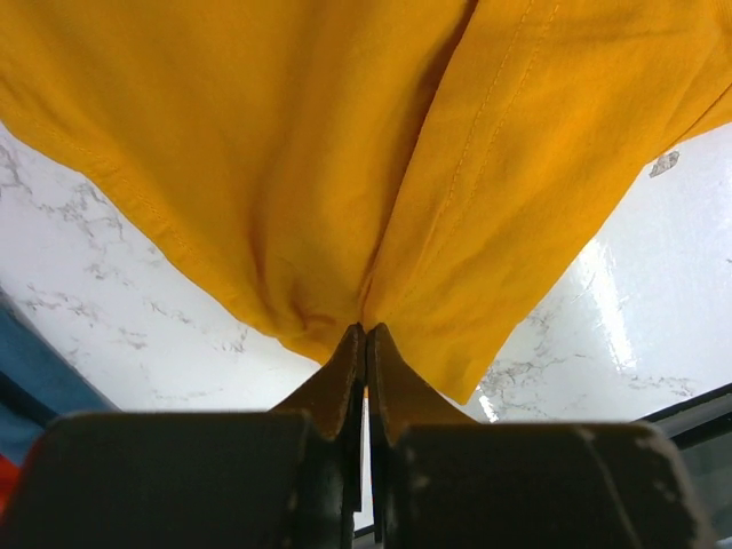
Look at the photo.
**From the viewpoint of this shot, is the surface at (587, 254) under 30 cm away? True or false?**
True.

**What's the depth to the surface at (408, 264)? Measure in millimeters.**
147 mm.

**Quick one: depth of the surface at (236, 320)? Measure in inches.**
6.9 in.

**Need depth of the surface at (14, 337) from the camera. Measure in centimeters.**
16.3 cm.

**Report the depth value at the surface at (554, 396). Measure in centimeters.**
21.7 cm.

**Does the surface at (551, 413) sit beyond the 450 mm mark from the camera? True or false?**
False.

